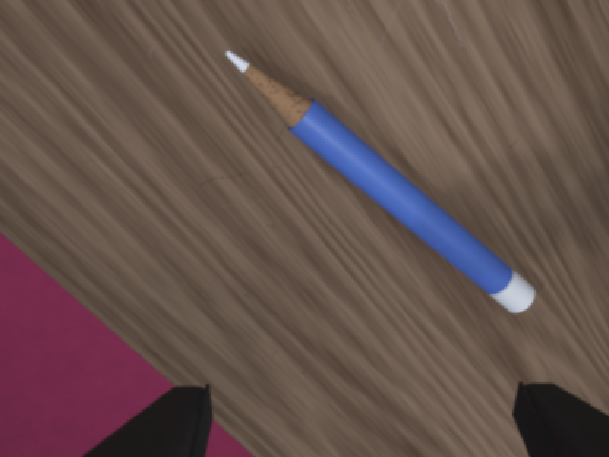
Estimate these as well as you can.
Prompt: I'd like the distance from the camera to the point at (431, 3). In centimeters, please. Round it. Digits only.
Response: 18

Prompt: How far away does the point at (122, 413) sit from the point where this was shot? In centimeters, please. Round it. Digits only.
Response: 156

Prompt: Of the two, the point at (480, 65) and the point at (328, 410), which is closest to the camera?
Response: point at (480, 65)

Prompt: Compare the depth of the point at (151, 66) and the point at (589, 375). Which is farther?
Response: point at (589, 375)

